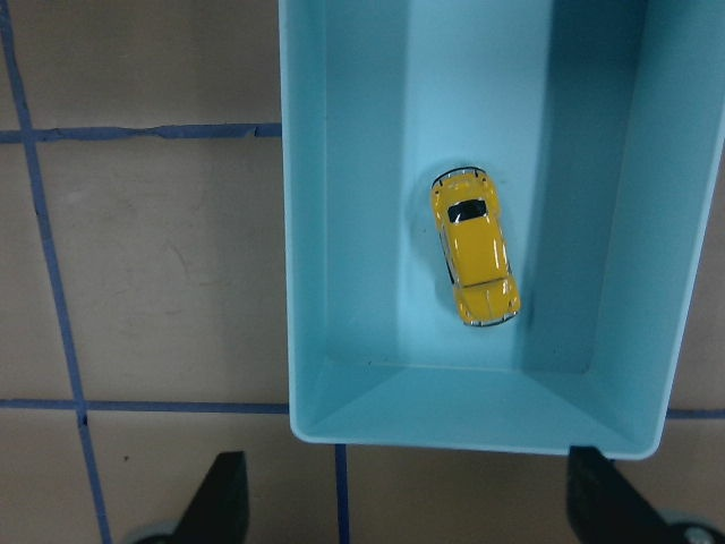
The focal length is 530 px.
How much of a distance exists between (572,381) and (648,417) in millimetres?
87

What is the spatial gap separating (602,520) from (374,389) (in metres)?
0.291

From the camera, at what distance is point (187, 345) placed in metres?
0.455

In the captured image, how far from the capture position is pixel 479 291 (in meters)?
0.382

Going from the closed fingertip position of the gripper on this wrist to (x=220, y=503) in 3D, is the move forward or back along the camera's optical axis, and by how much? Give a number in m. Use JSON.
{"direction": "back", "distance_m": 0.039}

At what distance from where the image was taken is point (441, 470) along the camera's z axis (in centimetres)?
47.3

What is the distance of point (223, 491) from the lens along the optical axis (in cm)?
12.5

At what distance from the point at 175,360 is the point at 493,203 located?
299 mm

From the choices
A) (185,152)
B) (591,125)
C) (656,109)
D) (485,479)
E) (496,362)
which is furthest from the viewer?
(485,479)

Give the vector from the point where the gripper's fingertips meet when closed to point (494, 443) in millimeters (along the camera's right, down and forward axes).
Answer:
(74, 56, 188)

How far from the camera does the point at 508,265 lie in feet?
1.242

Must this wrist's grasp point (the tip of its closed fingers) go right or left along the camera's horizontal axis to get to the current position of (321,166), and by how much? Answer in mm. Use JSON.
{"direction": "left", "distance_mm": 44}

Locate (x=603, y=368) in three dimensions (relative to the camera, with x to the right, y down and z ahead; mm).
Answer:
(184, 75, 406)

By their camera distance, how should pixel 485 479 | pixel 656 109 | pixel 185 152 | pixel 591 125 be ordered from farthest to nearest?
pixel 485 479
pixel 185 152
pixel 591 125
pixel 656 109

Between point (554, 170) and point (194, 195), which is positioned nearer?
point (554, 170)

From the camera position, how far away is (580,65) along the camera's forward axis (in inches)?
14.41

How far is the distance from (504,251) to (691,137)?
0.130 metres

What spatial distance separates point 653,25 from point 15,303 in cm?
54.0

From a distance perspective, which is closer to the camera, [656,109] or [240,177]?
[656,109]

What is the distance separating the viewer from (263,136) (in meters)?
0.396

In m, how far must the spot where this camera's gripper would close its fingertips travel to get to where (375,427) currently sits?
0.207

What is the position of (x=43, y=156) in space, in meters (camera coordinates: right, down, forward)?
(-0.254, -0.091, 0.415)

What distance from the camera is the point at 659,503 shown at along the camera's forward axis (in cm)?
46.8

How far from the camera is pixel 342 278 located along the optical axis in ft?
1.383

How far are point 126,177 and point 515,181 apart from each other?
30.1cm

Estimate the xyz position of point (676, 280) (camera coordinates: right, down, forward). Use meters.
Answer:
(0.185, 0.005, 0.311)
